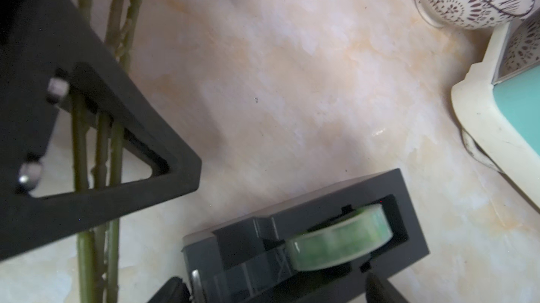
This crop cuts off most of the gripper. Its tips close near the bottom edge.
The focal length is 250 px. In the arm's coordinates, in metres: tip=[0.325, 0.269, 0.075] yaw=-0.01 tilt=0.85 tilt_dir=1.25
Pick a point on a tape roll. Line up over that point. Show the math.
Tape roll: at (331, 246)
Going straight down, the gripper lands at: (272, 287)
Error right in the image: about 0.022 m
Error up in the image: about 0.014 m
Image right, in the arm's axes = (cos(yaw), sin(yaw)) = (cos(-0.01), sin(-0.01)) = (1.000, -0.010)
Image up, in the arm's axes = (-sin(yaw), cos(yaw)) = (0.010, 1.000)
Move = error right * image right + error up * image up = 0.022 * (1.000, -0.010) + 0.014 * (0.010, 1.000) = (0.022, 0.014) m
Goal = tip + move = (0.325, 0.269) + (0.022, 0.014) = (0.347, 0.283) m
Distance to move = sqrt(0.022^2 + 0.014^2) = 0.026 m
Lined up already (within 0.02 m)? 0.026 >= 0.02, so no
